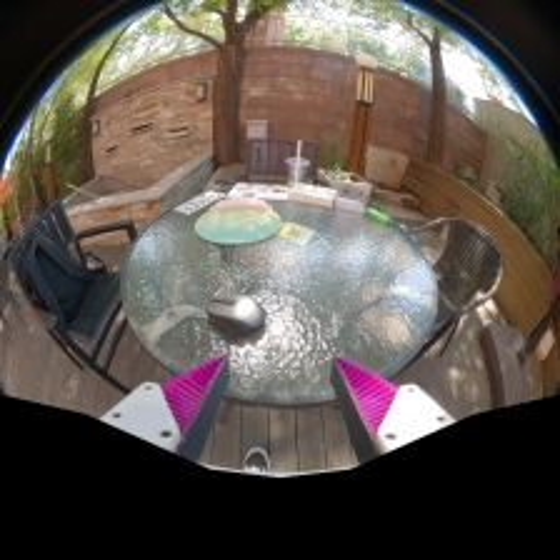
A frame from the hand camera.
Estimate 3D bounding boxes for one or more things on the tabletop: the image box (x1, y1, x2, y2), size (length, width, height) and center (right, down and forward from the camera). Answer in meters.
1. gray computer mouse: [205, 292, 265, 342], [0.087, 0.050, 0.035], [-0.067, 0.054, 0.315] m

